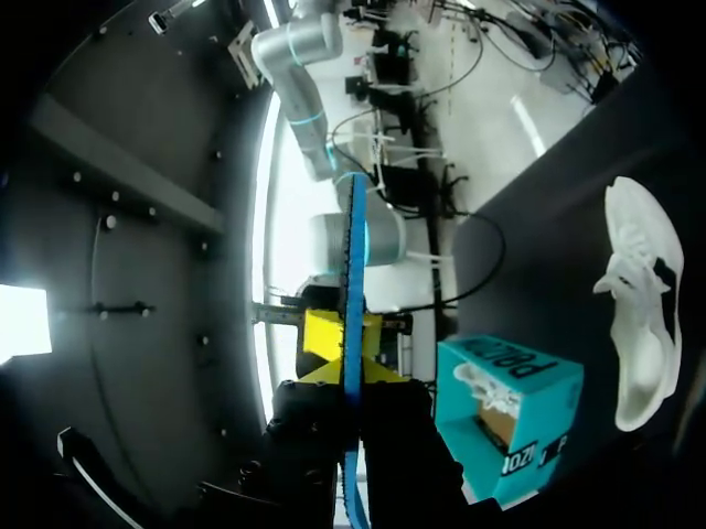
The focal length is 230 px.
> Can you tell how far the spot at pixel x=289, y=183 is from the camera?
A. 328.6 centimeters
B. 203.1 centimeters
A.
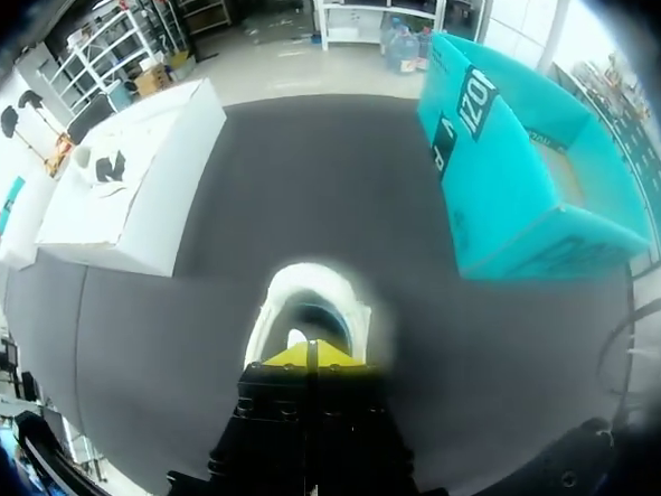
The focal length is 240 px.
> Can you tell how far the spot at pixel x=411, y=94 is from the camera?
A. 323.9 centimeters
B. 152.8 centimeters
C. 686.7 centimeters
B.
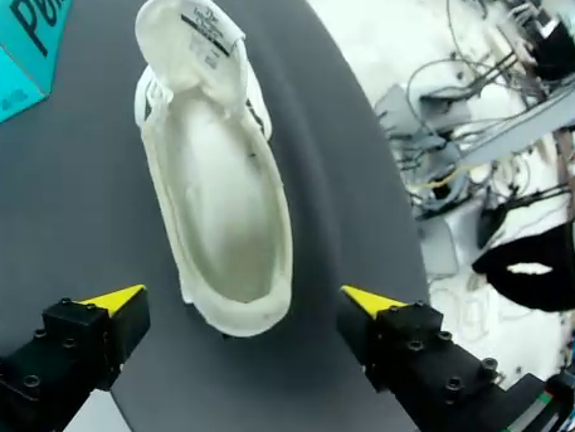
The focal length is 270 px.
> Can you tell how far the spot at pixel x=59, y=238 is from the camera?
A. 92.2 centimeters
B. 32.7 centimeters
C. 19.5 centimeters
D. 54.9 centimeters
C.
